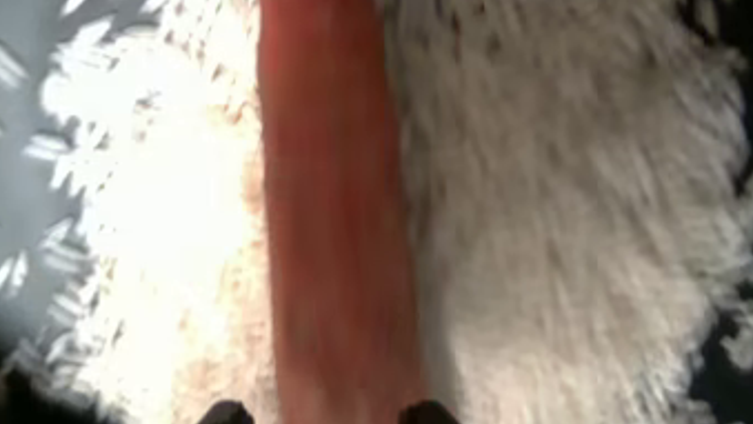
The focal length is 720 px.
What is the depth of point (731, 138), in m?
0.115
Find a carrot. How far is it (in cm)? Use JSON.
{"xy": [340, 258], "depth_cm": 10.2}
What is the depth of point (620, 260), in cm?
12.4
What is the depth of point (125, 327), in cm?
13.6
